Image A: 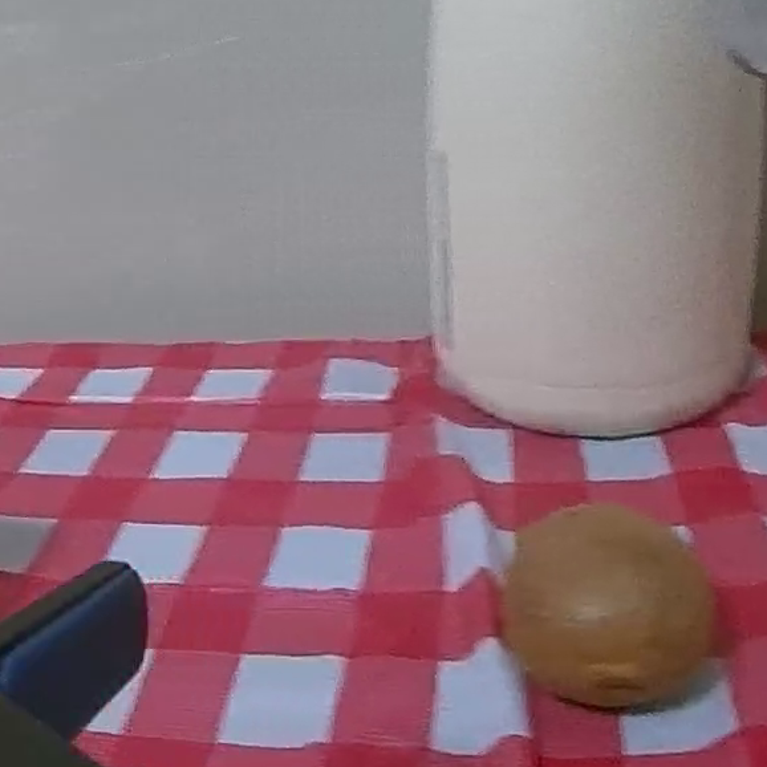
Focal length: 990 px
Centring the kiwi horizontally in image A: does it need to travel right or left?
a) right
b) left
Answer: b
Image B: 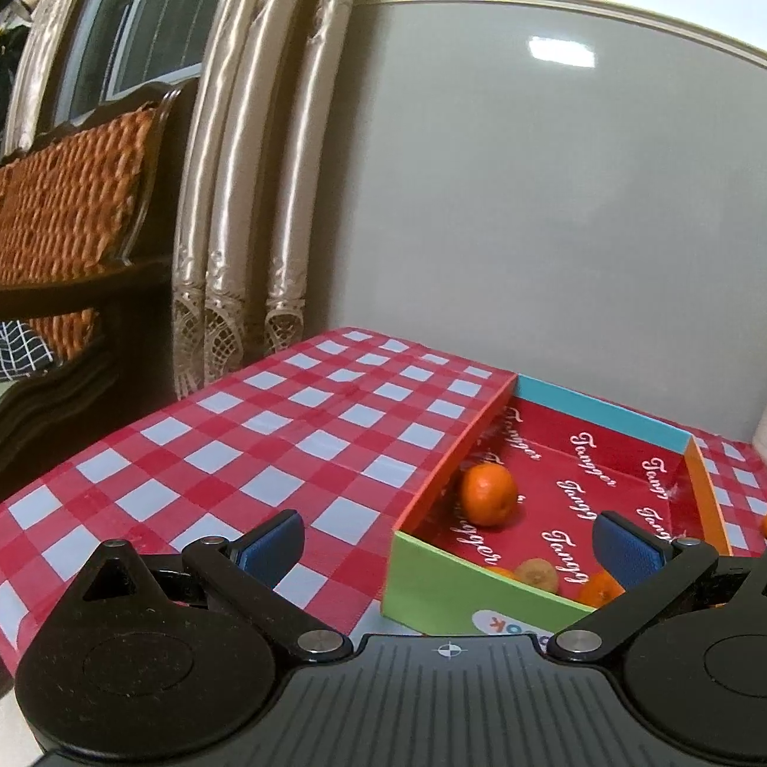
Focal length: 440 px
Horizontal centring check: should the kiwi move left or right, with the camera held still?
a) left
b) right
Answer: a
